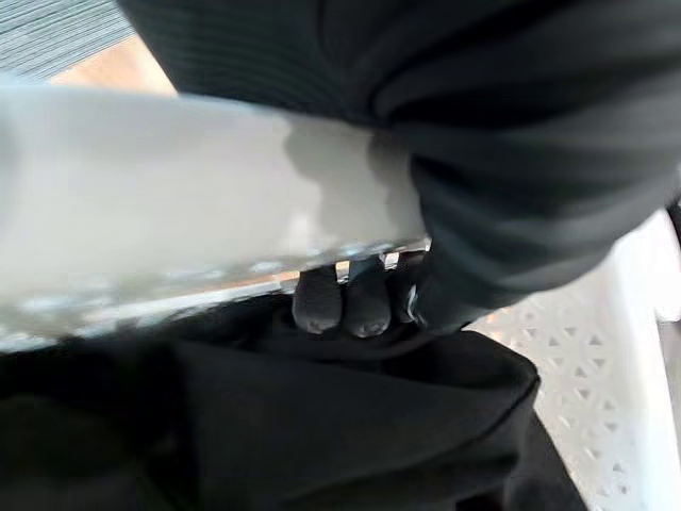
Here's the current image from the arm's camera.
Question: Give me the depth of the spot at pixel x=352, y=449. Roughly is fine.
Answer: I'd estimate 4 inches.

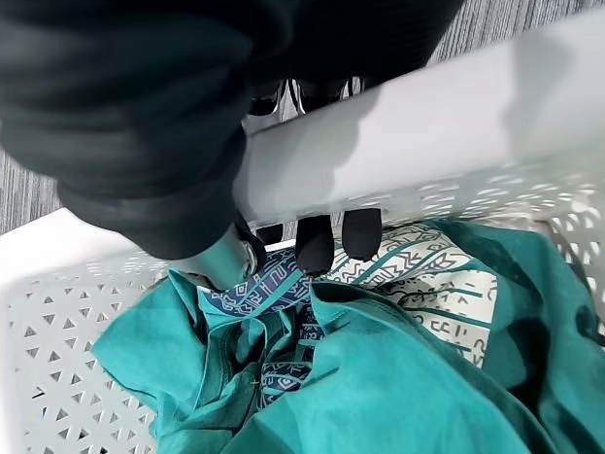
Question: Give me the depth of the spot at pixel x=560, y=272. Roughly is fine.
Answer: I'd estimate 5 inches.

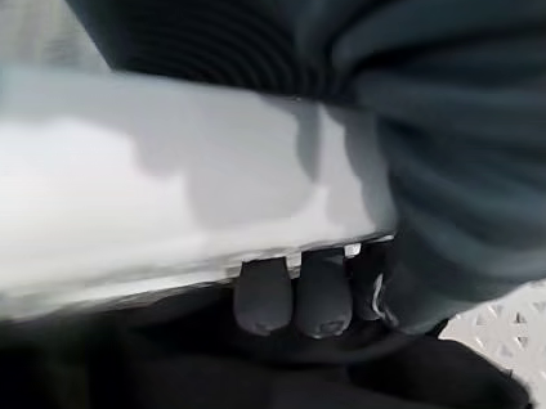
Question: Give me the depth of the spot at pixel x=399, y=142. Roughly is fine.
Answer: I'd estimate 3 inches.

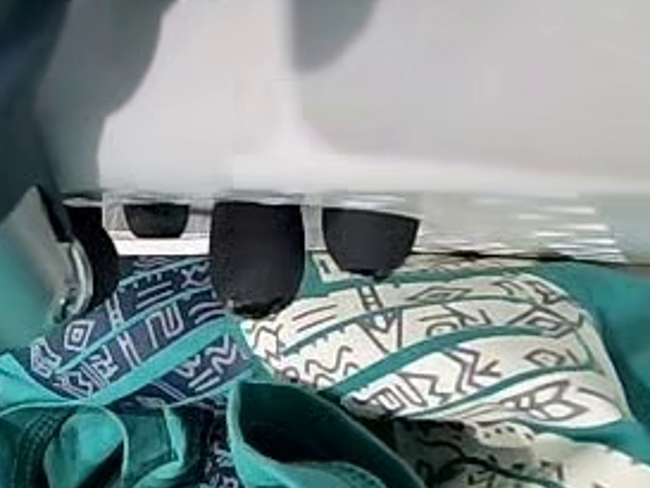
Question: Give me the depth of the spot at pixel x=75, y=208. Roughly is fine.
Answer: I'd estimate 4 inches.

